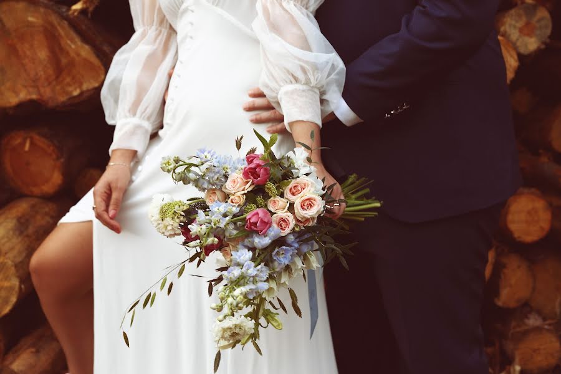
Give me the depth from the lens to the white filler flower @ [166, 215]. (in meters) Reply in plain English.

It's roughly 1.46 metres from the lens.

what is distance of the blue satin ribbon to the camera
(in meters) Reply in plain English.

Looks like 1.66 metres.

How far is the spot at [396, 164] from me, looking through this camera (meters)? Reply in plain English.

That's 1.68 metres.

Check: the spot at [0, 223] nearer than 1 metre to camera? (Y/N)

N

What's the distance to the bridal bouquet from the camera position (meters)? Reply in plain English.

The depth is 1.40 metres.

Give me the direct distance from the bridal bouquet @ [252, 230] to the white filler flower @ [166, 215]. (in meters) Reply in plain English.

About 0.17 metres apart.

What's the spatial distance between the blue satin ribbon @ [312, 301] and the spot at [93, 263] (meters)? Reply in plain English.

Around 0.52 metres, point to point.

